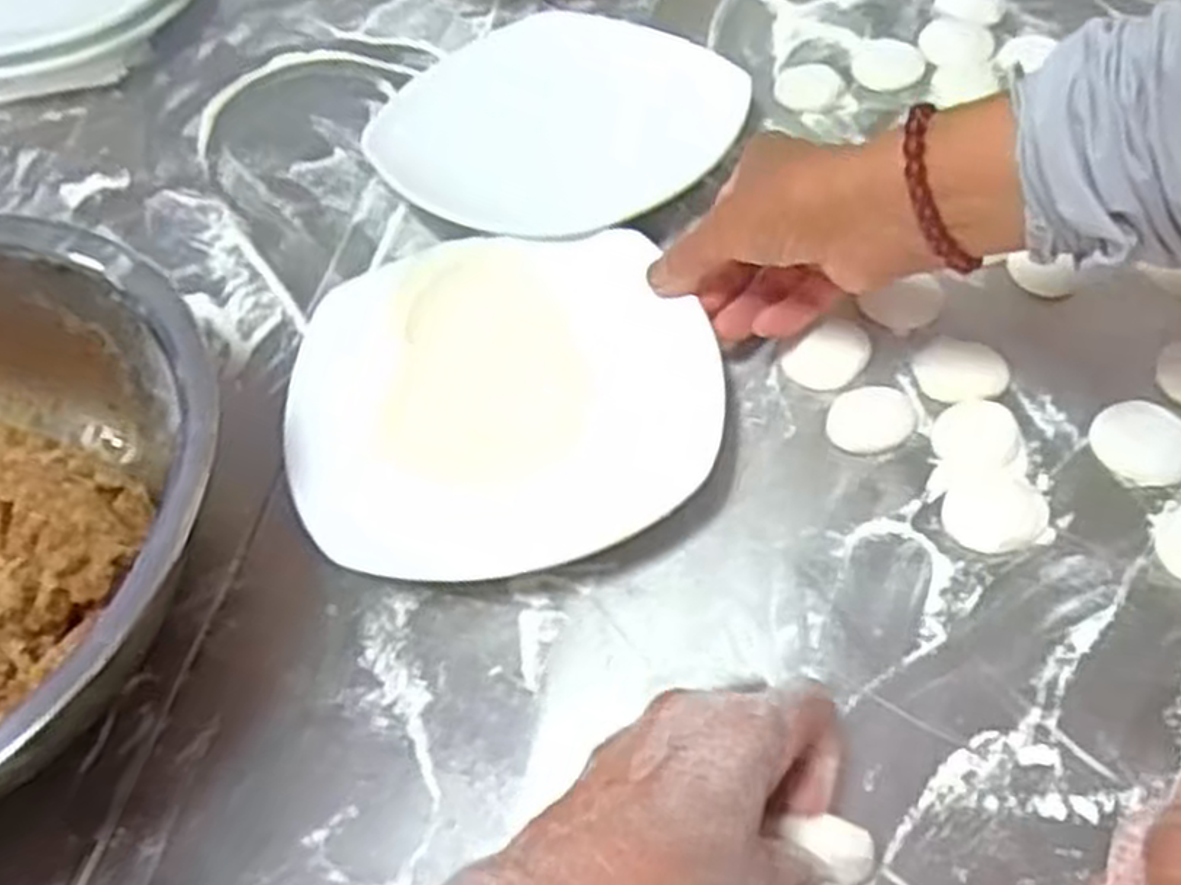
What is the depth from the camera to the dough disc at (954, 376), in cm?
50.8
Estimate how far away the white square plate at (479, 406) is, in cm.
50.0
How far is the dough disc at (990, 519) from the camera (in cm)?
46.5
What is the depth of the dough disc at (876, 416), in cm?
49.6
